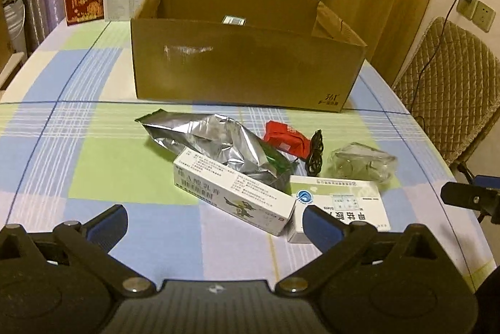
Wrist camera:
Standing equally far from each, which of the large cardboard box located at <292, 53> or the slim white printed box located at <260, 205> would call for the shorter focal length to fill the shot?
the large cardboard box

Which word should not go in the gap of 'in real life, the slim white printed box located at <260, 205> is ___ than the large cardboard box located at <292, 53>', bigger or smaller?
bigger

